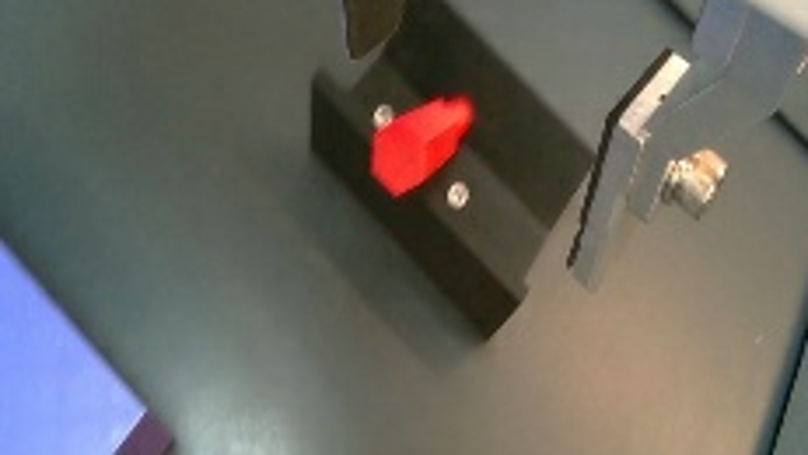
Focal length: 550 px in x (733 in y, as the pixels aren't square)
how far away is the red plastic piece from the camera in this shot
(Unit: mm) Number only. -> 203
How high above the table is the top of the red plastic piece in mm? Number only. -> 87
